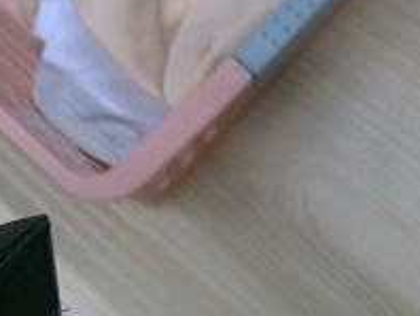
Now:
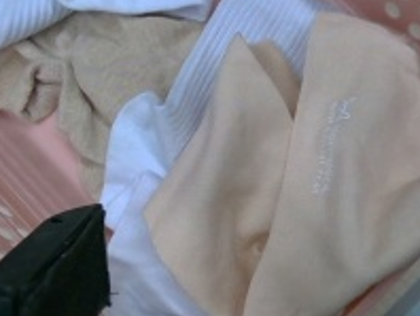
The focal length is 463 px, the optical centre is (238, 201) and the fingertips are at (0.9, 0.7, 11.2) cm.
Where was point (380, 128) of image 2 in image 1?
out of view
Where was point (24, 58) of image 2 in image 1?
out of view
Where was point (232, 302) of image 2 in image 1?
[158, 74]
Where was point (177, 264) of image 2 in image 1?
[102, 26]
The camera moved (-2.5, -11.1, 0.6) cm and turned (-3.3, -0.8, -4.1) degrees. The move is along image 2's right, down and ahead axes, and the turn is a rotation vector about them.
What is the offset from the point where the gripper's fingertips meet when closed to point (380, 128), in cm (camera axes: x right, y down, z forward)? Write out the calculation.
In image 1: out of view, so can't triangulate
Estimated depth ≈ 18.6 cm
Right of the camera = (x − centre x) × depth ÷ focal length = (380 − 238) × 18.6 ÷ 463 = 5.7 cm
Down from the camera = (y − centre y) × depth ÷ focal length = (128 − 201) × 18.6 ÷ 463 = -2.9 cm
From the fingertips = (right, down, depth) − fingertips = (5.7, -2.9, 18.6) − (0.9, 0.7, 11.2) = (4.8, -3.6, 7.4) cm
Between the fingers? no
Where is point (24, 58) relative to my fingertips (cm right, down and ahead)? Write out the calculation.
In image 1: out of view, so can't triangulate
Estimated depth ≈ 22.8 cm
Right of the camera ≈ -10.7 cm
Down from the camera ≈ -7.1 cm
From the fingertips = (right, down, depth) − fingertips = (-10.7, -7.1, 22.8) − (0.9, 0.7, 11.2) = (-11.6, -7.8, 11.6) cm
Between the fingers? no
